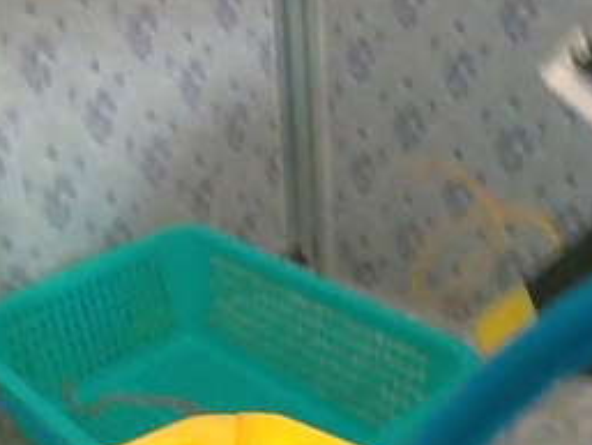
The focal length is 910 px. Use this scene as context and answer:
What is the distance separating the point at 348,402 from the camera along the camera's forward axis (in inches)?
30.03

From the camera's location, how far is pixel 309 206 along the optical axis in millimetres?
1047

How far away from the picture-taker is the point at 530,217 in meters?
0.89

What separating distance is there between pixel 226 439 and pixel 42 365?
2.411 ft

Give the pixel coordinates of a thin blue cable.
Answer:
(579, 305)

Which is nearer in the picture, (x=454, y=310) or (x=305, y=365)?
(x=305, y=365)

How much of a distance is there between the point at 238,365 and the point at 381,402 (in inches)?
6.23

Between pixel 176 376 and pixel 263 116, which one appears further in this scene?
pixel 263 116

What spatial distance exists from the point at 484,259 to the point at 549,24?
0.26 meters

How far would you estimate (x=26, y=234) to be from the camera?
2.564ft

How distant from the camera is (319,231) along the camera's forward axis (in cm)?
106.3

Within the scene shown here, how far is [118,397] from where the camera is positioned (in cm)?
80.1

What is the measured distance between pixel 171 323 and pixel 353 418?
21.2 cm

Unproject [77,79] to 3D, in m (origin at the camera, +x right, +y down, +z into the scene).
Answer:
(-0.193, -0.126, 0.778)

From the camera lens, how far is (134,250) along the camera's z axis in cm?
83.6

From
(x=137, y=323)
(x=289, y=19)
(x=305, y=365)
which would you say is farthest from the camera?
(x=289, y=19)

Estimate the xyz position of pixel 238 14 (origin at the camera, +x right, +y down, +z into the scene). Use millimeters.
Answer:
(-60, -213, 914)

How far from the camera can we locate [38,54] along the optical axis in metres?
0.74
